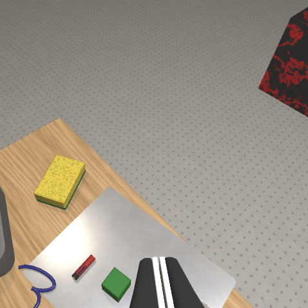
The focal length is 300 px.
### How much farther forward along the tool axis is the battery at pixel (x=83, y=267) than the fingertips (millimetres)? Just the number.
280

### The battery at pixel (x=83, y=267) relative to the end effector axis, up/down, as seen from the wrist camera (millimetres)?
269 down

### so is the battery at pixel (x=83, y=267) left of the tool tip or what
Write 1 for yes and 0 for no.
1

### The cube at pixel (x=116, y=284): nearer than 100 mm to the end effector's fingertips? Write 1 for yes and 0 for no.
0

